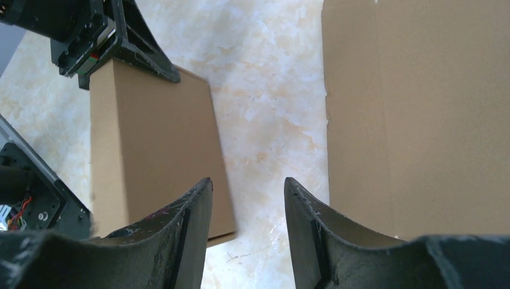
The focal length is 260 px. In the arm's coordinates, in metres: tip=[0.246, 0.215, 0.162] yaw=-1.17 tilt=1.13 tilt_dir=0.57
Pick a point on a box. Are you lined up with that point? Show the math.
Box: pixel (156, 147)
Where the gripper would land if lowered vertically: (297, 195)
Error right in the picture ≈ -0.107 m
Error up in the picture ≈ 0.040 m
Picture right, in the arm's axes = (cos(yaw), sin(yaw)) = (cos(-1.17), sin(-1.17)) = (0.390, -0.921)
Picture up, in the arm's axes = (-sin(yaw), cos(yaw)) = (0.921, 0.390)
Move = error right × picture right + error up × picture up = -0.107 × (0.390, -0.921) + 0.040 × (0.921, 0.390) = (-0.005, 0.114) m
Target = tip + move = (0.246, 0.215) + (-0.005, 0.114) = (0.241, 0.329) m
Length of the move = √((-0.005)² + 0.114²) = 0.114 m
Lined up (within 0.02 m)? 0.114 ≥ 0.02, so no
